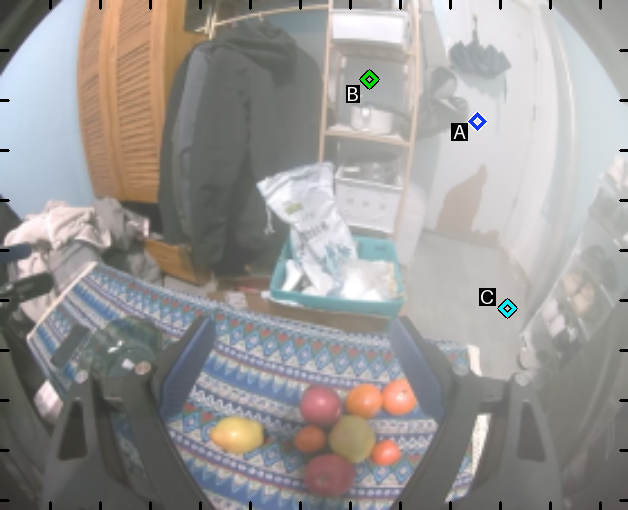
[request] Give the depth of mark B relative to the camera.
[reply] 77.3 cm
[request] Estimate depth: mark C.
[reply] 95.3 cm
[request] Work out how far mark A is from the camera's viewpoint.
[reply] 103.7 cm
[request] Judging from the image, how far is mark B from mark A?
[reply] 84.7 cm
